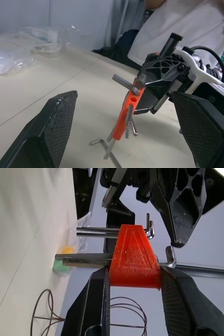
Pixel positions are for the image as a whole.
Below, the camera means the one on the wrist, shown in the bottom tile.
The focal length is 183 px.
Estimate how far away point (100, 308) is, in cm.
6.6
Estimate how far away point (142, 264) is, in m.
0.098
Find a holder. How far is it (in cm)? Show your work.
Pixel: (136, 261)
Endpoints: (113, 255), (156, 257)
Apparent size = sqrt((156 - 113)^2 + (257 - 255)^2) = 43 px
Physical size ≈ 2.4 cm
Depth = focal length * physical size / apparent size = 183 * 2.4 / 43 = 10.2 cm
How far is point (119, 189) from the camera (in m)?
0.150
